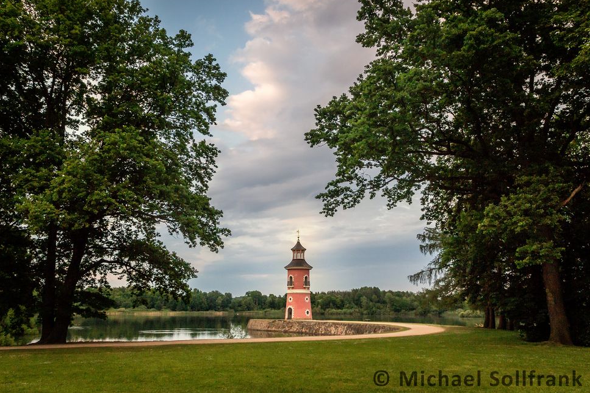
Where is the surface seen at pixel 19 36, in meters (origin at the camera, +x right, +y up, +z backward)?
(-10.57, 6.14, -15.98)

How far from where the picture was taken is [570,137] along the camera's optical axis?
696 inches

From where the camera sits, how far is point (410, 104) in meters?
15.6

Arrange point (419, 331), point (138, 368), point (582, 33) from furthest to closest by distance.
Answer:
point (419, 331) → point (582, 33) → point (138, 368)

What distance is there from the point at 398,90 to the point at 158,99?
9.88 m

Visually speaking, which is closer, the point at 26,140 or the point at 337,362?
the point at 337,362

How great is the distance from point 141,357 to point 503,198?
13.8 m

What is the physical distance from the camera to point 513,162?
57.9 ft

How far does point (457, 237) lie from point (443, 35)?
10.1 meters

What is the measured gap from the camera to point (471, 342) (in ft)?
59.7

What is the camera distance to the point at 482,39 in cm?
1483

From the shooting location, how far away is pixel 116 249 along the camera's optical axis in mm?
19982

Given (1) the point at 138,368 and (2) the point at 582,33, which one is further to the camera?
(2) the point at 582,33

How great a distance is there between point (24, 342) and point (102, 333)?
1311cm

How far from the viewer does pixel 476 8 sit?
1720 centimetres

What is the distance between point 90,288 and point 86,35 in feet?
40.2

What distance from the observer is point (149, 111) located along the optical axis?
1840 cm

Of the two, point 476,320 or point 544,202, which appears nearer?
point 544,202

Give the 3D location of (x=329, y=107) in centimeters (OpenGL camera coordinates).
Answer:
(159, 414, -1944)

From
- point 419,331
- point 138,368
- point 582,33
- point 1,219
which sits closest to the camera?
point 138,368

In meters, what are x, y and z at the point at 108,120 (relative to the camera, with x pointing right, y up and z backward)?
(-7.36, 3.00, -16.48)

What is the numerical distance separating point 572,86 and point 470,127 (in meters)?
4.40

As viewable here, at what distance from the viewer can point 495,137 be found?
1910 cm
